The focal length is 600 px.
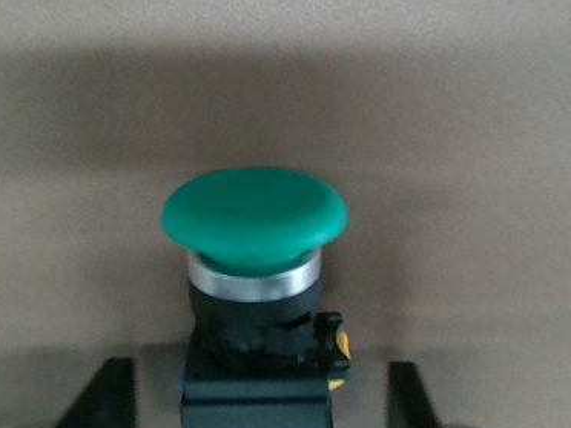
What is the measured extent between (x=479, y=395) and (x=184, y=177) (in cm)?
10.0

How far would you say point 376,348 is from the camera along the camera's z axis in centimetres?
16.1

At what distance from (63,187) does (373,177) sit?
0.075 m

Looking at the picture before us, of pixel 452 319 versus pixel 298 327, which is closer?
pixel 298 327

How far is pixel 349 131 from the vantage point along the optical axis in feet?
0.460

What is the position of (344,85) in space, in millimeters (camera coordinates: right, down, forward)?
(14, -30, 136)

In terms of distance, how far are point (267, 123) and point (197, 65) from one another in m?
0.021

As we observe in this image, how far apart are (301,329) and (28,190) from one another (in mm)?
74

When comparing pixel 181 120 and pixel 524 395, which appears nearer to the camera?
pixel 181 120

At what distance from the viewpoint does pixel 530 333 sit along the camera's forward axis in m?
0.159

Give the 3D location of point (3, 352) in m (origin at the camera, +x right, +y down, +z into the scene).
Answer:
(-0.074, 0.036, 0.160)

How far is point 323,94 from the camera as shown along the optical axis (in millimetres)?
137

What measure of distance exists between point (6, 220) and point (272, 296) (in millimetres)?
72

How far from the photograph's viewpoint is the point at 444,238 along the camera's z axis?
0.150m

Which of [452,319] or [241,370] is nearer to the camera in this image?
[241,370]

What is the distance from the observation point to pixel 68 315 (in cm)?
15.7

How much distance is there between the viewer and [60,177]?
0.473 feet

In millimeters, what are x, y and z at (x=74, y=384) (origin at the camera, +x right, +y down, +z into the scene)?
(-56, 45, 164)

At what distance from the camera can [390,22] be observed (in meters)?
0.132

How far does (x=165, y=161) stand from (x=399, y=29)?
63 mm

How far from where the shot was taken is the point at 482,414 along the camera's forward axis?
0.550 feet
